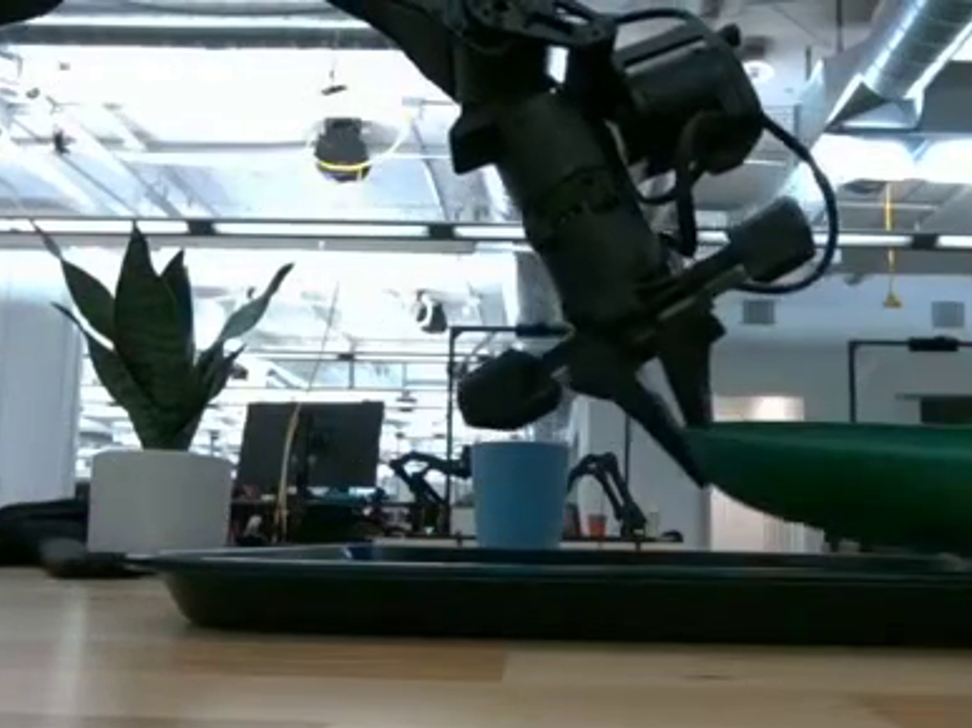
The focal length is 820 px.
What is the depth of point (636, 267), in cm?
37.4
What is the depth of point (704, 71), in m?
0.403
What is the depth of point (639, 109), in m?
0.398
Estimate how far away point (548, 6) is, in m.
0.388
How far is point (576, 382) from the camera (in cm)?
38.4
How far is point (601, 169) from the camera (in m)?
0.392
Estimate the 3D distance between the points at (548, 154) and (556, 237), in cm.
4.0
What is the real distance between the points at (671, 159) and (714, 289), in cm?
8.0
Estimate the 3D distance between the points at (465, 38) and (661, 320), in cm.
16.6
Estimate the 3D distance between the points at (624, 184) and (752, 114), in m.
0.080
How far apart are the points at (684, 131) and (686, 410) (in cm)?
14.3
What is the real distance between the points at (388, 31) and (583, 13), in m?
0.113
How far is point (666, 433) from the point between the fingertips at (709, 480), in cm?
3.2
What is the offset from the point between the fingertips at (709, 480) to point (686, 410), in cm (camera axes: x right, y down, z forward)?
-1.3, -3.3, -1.3
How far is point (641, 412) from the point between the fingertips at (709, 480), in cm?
4.7
